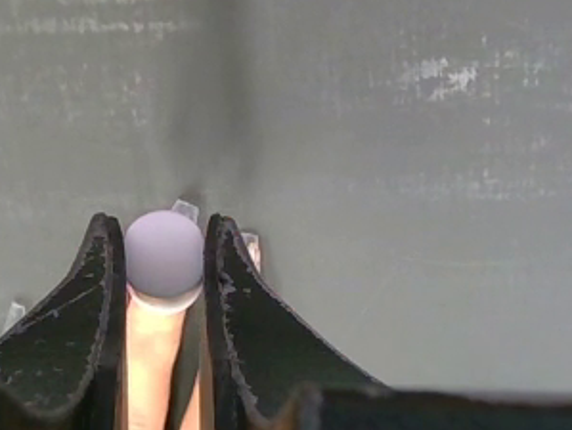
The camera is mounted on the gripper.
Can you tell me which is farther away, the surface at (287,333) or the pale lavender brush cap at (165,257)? I think the pale lavender brush cap at (165,257).
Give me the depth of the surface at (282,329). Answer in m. Roughly 0.093 m.
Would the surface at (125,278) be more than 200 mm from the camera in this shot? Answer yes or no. no
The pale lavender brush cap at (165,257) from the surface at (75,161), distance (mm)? About 76 mm.
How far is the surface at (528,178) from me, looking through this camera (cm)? Around 18.6 cm.
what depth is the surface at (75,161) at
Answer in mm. Close to 183 mm.
